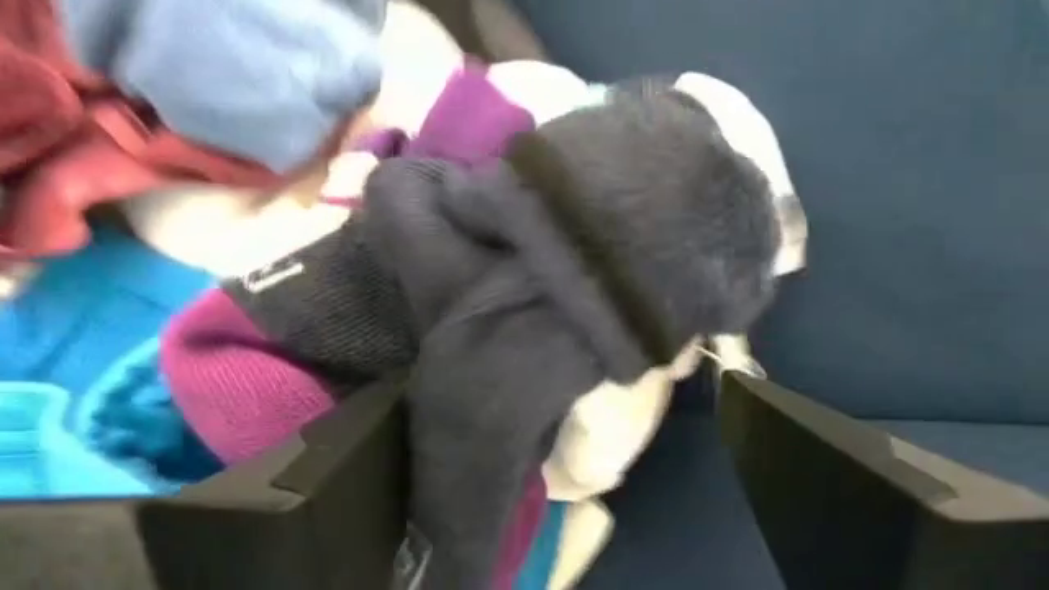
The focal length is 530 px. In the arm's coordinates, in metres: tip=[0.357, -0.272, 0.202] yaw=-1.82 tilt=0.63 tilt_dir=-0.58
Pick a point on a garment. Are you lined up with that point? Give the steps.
Garment: pixel (551, 263)
Going straight down, the gripper lands at: (579, 389)
Offset right in the picture ≈ -0.015 m
Offset up in the picture ≈ 0.015 m
Picture right, in the arm's axes = (cos(yaw), sin(yaw)) = (cos(-1.82), sin(-1.82)) = (-0.247, -0.969)
Picture up, in the arm's axes = (-sin(yaw), cos(yaw)) = (0.969, -0.247)
Move = offset right * picture right + offset up * picture up = -0.015 * (-0.247, -0.969) + 0.015 * (0.969, -0.247) = (0.018, 0.011) m
Goal = tip + move = (0.357, -0.272) + (0.018, 0.011) = (0.375, -0.261) m
Distance to move = sqrt(0.018^2 + 0.011^2) = 0.021 m
Lined up (within 0.02 m)? 0.021 >= 0.02, so no
